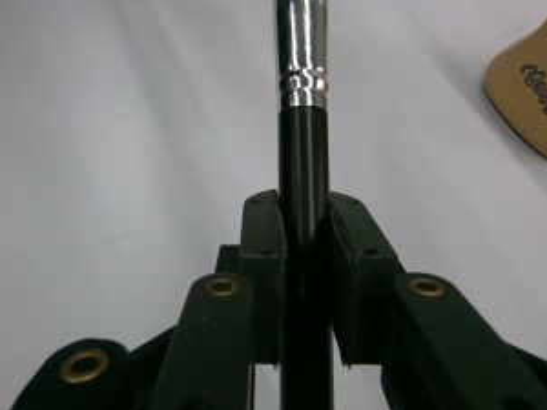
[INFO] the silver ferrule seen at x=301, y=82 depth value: 8.1 cm
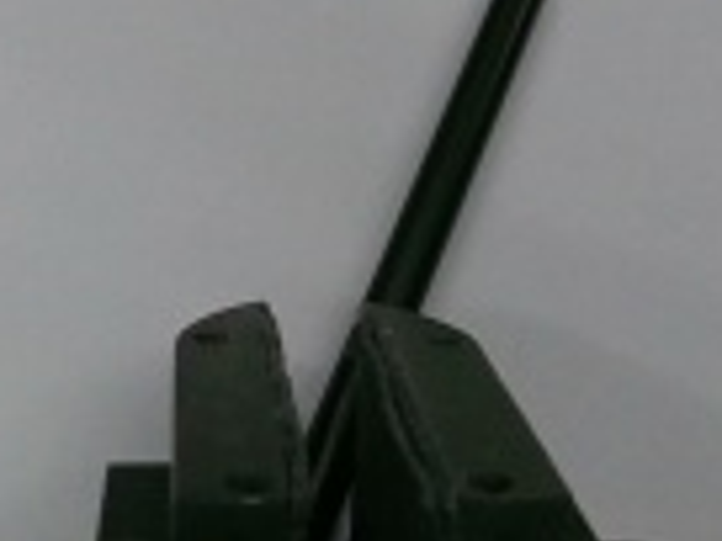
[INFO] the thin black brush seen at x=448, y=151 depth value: 12.7 cm
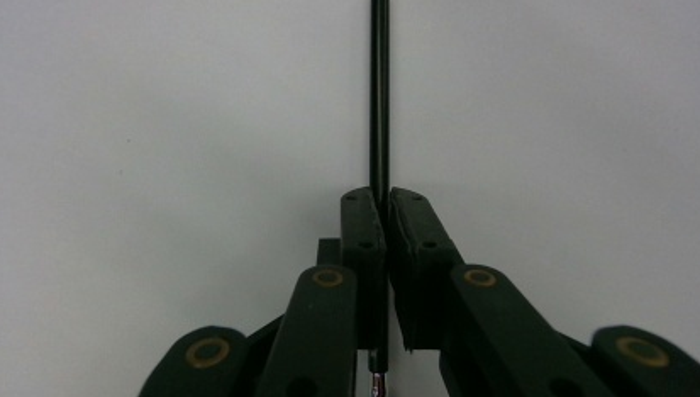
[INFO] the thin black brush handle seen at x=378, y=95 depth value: 11.1 cm
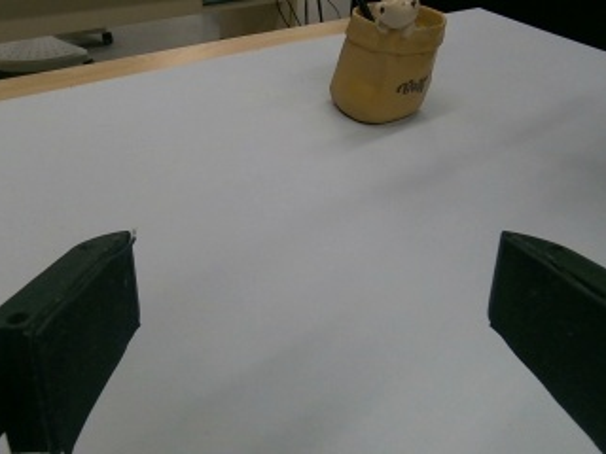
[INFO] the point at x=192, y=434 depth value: 16.0 cm
